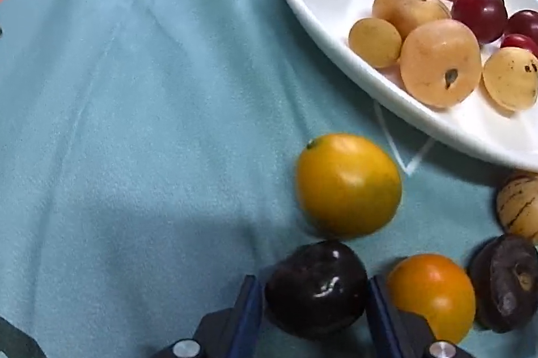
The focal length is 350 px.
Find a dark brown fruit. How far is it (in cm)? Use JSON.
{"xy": [507, 284], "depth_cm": 13.3}
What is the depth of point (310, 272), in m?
0.110
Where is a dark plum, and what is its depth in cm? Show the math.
Position in the image: (315, 289)
Edge pixels: (268, 313), (365, 268)
Apparent size = sqrt((365 - 268)^2 + (313 - 268)^2) = 107 px
Physical size ≈ 3.6 cm
Depth = focal length * physical size / apparent size = 350 * 3.6 / 107 = 11.8 cm
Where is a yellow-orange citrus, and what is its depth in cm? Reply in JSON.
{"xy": [347, 184], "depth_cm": 11.9}
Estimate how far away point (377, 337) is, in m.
0.097
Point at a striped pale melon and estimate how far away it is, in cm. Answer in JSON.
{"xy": [528, 207], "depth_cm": 14.8}
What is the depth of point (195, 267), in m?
0.120
